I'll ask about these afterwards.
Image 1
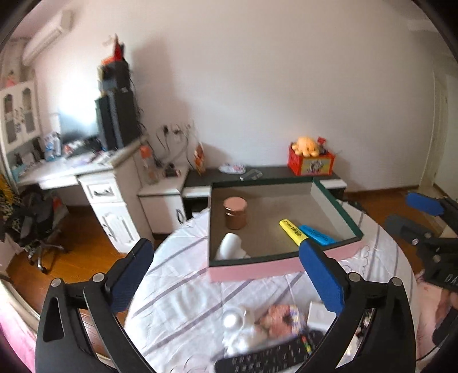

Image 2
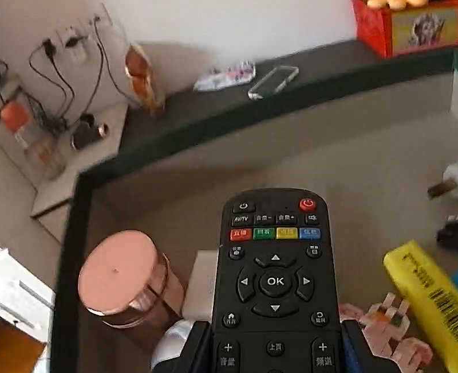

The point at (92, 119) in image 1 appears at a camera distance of 95.6cm.
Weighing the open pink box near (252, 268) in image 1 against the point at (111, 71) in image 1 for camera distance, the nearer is the open pink box near (252, 268) in image 1.
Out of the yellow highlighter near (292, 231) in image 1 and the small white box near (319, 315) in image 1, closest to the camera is the small white box.
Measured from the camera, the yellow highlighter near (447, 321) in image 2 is 11.8cm away.
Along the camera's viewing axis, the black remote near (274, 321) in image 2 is 10.3cm out.
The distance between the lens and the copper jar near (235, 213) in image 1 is 33.4cm.
